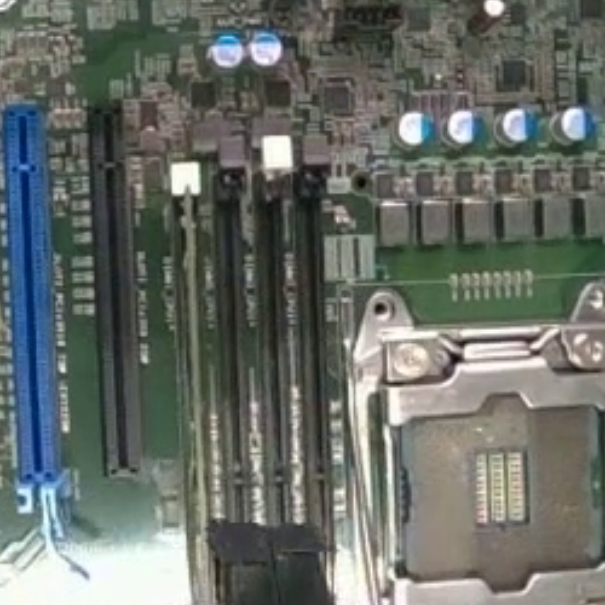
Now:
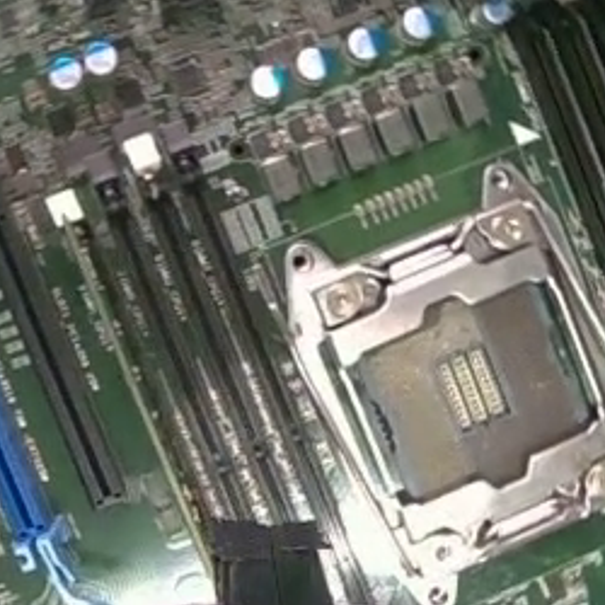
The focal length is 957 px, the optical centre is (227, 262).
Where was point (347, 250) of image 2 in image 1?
[429, 315]
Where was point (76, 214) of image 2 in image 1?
[196, 188]
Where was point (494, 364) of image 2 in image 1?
[530, 472]
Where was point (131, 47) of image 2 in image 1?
[295, 49]
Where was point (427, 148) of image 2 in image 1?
[538, 245]
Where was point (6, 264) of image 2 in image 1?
[106, 211]
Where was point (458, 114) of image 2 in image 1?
[580, 224]
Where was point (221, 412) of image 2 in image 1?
[255, 426]
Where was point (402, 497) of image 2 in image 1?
[399, 568]
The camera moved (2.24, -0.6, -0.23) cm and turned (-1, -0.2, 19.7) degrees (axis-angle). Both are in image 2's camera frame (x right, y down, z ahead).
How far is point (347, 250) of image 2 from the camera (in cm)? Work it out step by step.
Same point in image 1: (429, 315)
Lens distortion: small
Corrected for the turn = (429, 315) rotated by (1, 0.2, -19.7) degrees = (436, 227)
Parallax in x = 436 - 347 = 89 px
Pixels from centre = 436 - 227 = 209 px
Depth = (focal length × move right - pixels from centre × move ahead) / parallax = (957 × 2.24 - 209 × (-0.23)) / 89 = (2143.68 - (-48.07)) / 89 = 2191.75 / 89 = 24.6 cm
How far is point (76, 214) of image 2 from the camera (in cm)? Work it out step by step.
Same point in image 1: (196, 188)
Lens distortion: small
Corrected for the turn = (196, 188) rotated by (1, 0.2, -19.7) degrees = (173, 186)
Parallax in x = 173 - 76 = 97 px
Pixels from centre = 173 - 227 = -54 px
Depth = (focal length × move right - pixels from centre × move ahead) / parallax = (957 × 2.24 - (-54) × (-0.23)) / 97 = (2143.68 - 12.42) / 97 = 2131.26 / 97 = 22.0 cm
